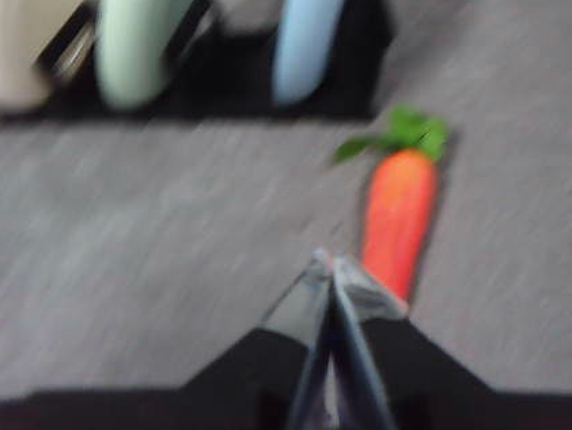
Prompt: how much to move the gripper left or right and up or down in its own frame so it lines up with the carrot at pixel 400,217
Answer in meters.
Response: Move 0.043 meters to the right and 0.104 meters down.

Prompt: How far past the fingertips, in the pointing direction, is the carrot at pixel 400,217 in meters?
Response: 0.229 meters.

